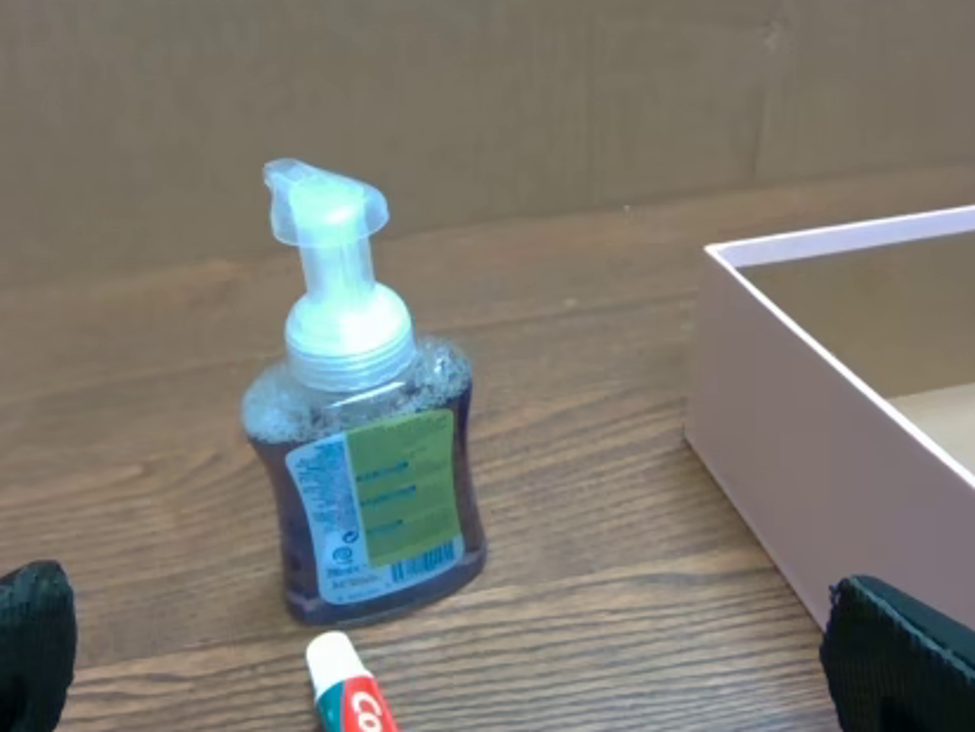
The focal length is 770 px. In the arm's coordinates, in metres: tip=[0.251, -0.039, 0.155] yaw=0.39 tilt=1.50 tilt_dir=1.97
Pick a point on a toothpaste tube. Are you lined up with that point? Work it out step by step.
Toothpaste tube: pixel (350, 702)
Where the gripper would land if lowered straight down: below the picture
Error right in the picture: about -0.043 m
Error up in the picture: about 0.087 m
Picture right, in the arm's axes = (cos(yaw), sin(yaw)) = (cos(0.39), sin(0.39)) = (0.925, 0.380)
Picture up, in the arm's axes = (-sin(yaw), cos(yaw)) = (-0.380, 0.925)
Move = error right * picture right + error up * picture up = -0.043 * (0.925, 0.380) + 0.087 * (-0.380, 0.925) = (-0.073, 0.064) m
Target = tip + move = (0.251, -0.039) + (-0.073, 0.064) = (0.178, 0.025) m
Distance to move = sqrt((-0.073)^2 + 0.064^2) = 0.097 m
Lined up (within 0.02 m)? 0.097 >= 0.02, so no
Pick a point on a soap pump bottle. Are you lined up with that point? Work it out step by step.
Soap pump bottle: pixel (355, 409)
Where the gripper would land if lowered straight down: below the picture
Error right in the picture: about -0.038 m
Error up in the picture: about 0.139 m
Picture right, in the arm's axes = (cos(yaw), sin(yaw)) = (cos(0.39), sin(0.39)) = (0.925, 0.380)
Picture up, in the arm's axes = (-sin(yaw), cos(yaw)) = (-0.380, 0.925)
Move = error right * picture right + error up * picture up = -0.038 * (0.925, 0.380) + 0.139 * (-0.380, 0.925) = (-0.088, 0.114) m
Target = tip + move = (0.251, -0.039) + (-0.088, 0.114) = (0.163, 0.075) m
Distance to move = sqrt((-0.088)^2 + 0.114^2) = 0.144 m
Lined up (within 0.02 m)? 0.144 >= 0.02, so no
